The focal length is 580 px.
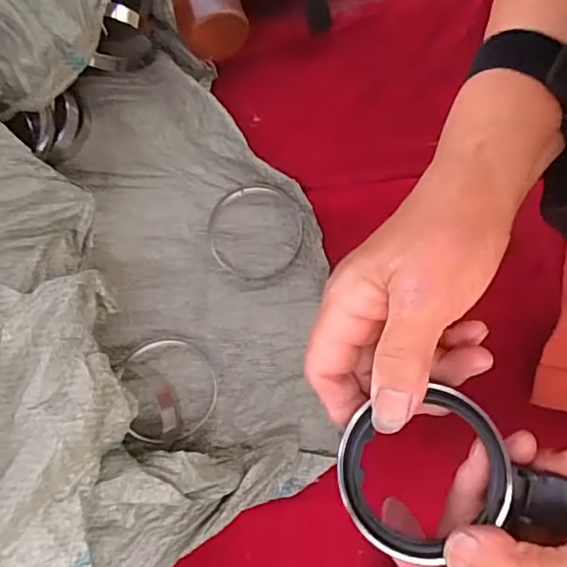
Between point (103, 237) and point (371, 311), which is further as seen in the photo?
point (103, 237)

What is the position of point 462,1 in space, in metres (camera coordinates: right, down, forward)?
(0.156, -0.246, 0.489)

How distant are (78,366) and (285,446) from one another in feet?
0.48

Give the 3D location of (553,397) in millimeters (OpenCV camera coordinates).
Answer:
(182, 76, 377)

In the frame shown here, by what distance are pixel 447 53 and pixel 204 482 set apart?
385 mm

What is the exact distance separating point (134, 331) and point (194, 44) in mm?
231

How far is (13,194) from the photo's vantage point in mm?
366

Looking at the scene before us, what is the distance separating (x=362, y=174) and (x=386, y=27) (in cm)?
13.5

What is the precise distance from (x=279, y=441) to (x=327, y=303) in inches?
6.93

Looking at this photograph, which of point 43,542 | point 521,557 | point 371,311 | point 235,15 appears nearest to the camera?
point 521,557

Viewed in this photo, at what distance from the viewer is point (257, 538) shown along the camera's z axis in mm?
390

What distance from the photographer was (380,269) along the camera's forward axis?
237 millimetres

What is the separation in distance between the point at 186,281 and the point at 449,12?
0.32m

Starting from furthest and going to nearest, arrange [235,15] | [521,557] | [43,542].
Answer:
[235,15]
[43,542]
[521,557]

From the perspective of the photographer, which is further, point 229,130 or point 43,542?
point 229,130

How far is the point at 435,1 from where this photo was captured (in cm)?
49.1

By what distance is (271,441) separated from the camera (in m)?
0.39

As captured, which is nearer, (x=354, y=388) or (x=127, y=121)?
(x=354, y=388)

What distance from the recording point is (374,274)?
23.9 cm

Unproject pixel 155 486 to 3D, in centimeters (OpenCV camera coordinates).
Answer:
(-7.5, 12.1, 34.9)

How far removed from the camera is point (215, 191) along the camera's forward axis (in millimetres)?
460

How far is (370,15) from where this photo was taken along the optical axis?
486mm

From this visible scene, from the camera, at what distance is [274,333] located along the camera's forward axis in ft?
1.40
